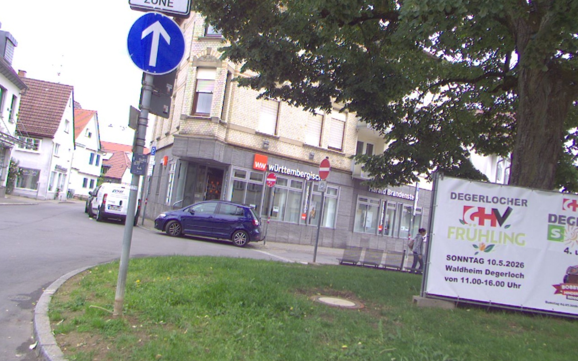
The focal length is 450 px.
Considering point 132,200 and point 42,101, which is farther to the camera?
point 42,101

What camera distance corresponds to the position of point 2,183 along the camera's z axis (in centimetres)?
2909

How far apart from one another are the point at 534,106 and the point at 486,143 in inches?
248

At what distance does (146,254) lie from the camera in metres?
10.7

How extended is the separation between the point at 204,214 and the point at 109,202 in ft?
16.6

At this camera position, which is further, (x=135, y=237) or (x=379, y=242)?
(x=379, y=242)

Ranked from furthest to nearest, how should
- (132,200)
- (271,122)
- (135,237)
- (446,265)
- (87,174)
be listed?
1. (87,174)
2. (271,122)
3. (132,200)
4. (135,237)
5. (446,265)

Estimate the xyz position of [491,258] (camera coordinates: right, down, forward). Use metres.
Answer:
(3.07, 1.14, 6.88)

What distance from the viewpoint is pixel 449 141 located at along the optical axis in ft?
41.2

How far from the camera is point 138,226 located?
1990 centimetres

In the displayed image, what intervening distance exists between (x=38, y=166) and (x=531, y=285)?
37694 mm

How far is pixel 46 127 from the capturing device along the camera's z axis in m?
36.7

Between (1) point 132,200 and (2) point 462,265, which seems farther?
(1) point 132,200

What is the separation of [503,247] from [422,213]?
69.7ft

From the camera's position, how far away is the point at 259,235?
17.2 meters

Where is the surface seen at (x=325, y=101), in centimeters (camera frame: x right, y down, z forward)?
(88, -182, 1097)

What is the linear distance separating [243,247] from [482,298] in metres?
11.2

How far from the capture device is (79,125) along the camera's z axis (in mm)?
50482

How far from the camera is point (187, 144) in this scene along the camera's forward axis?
19.3 m

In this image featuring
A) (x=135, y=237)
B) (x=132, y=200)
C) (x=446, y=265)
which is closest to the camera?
(x=446, y=265)

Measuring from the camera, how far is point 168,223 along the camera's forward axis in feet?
56.5

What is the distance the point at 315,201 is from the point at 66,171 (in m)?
28.3

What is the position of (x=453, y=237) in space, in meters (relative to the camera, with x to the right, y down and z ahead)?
(2.51, 0.84, 6.90)
